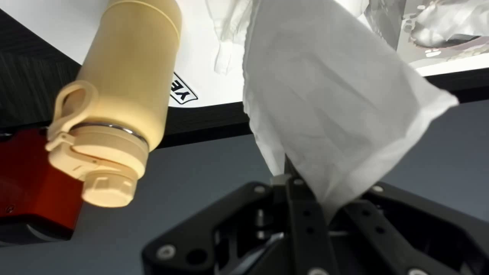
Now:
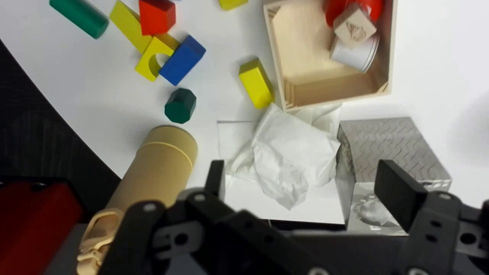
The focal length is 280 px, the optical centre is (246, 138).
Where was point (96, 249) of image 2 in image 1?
[65, 132]
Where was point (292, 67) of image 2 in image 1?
out of view
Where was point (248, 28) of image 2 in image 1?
out of view
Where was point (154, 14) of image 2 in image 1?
out of view
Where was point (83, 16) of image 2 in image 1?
out of view
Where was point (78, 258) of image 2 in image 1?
[47, 148]
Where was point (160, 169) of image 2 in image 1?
[133, 31]
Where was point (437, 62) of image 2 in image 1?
out of view
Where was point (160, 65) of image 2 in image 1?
out of view
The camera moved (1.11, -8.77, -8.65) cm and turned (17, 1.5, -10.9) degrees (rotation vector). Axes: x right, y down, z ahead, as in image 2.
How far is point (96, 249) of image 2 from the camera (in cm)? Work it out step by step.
Same point in image 1: (65, 132)
Lens distortion: small
Corrected for the turn = (65, 132) rotated by (-17, -1.5, 10.9) degrees = (47, 180)
Parallax in y = 180 - 249 = -69 px
Pixels from centre = 180 - 138 = 42 px
Depth = (focal length * move down - pixels from centre * move ahead) / parallax = (280 * (-8.77) - 42 * (-8.65)) / (-69) = (-2455.6 - (-363.3)) / (-69) = -2092.3 / (-69) = 30.3 cm
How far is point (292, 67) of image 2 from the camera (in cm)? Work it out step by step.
Same point in image 1: out of view, so can't triangulate
Estimated depth: about 39.2 cm
